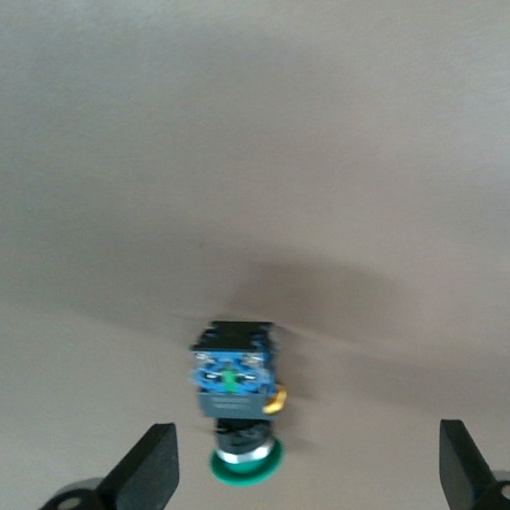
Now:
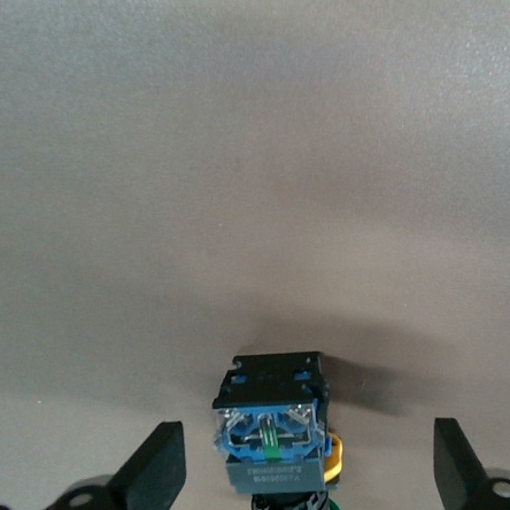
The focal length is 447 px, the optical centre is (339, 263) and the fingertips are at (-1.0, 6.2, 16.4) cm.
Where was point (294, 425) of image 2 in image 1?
[247, 368]
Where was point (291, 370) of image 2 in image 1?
[249, 332]
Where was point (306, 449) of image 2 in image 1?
[254, 386]
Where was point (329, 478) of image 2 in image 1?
[271, 411]
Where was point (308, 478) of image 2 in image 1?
[254, 408]
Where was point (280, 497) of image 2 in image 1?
[234, 422]
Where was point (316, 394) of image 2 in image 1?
[266, 349]
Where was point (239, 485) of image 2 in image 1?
[205, 409]
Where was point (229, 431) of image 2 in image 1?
[200, 368]
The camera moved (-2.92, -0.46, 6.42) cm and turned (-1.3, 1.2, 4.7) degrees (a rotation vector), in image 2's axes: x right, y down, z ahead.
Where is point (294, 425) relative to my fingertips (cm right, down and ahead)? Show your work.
Same point in image 1: (247, 368)
Lens distortion: small
Corrected for the turn = (247, 368) rotated by (1.3, -1.2, -4.7) degrees = (246, 365)
Parallax in y = 365 - 425 = -60 px
Pixels from centre = 365 - 263 = 102 px
Depth = (focal length * move down - pixels from centre * move ahead) / parallax = (447 * (-0.46) - 102 * 6.42) / (-60) = (-205.62 - 654.84) / (-60) = -860.46 / (-60) = 14.3 cm
Right of the camera = (x - centre x) * depth / focal length = (294 - 339) * 14.3 / 447 = -1.4 cm
Down from the camera = (y - centre y) * depth / focal length = (425 - 263) * 14.3 / 447 = 5.2 cm
Offset = (right, down, depth) - fingertips = (-1.4, 5.2, 14.3) - (-1.0, 6.2, 16.4) = (-0.4, -1.0, -2.1) cm
Is that point where the fingertips would close? maybe
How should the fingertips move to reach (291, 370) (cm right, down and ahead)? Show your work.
Same point in image 1: (249, 332)
Lens distortion: small
Corrected for the turn = (249, 332) rotated by (1.3, -1.2, -4.7) degrees = (245, 329)
Parallax in x = 245 - 291 = -46 px
Pixels from centre = 245 - 339 = -94 px
Depth = (focal length * move right - pixels from centre * move ahead) / parallax = (447 * (-2.92) - (-94) * 6.42) / (-46) = (-1305.24 - (-603.48)) / (-46) = -701.76 / (-46) = 15.3 cm
Right of the camera = (x - centre x) * depth / focal length = (291 - 339) * 15.3 / 447 = -1.6 cm
Down from the camera = (y - centre y) * depth / focal length = (370 - 263) * 15.3 / 447 = 3.7 cm
Offset = (right, down, depth) - fingertips = (-1.6, 3.7, 15.3) - (-1.0, 6.2, 16.4) = (-0.6, -2.5, -1.1) cm
Is that point where the fingertips would close? no
